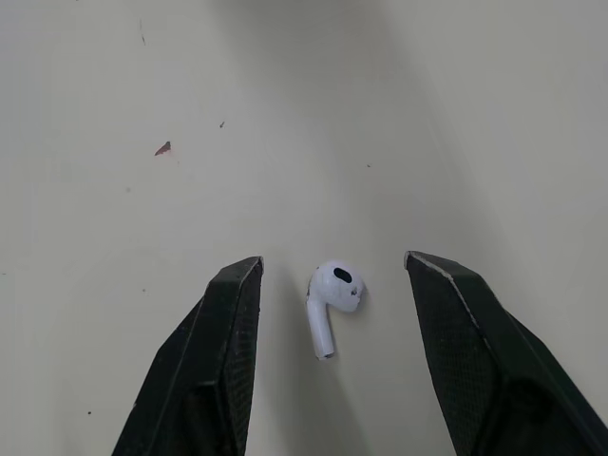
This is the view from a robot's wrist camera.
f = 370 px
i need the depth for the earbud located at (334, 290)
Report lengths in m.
around 0.11 m
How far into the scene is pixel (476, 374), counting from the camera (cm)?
around 7 cm
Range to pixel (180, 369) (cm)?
around 6 cm
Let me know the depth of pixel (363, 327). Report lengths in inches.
around 4 in
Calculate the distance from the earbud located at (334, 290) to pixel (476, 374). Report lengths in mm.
around 50 mm
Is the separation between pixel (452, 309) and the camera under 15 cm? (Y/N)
Y
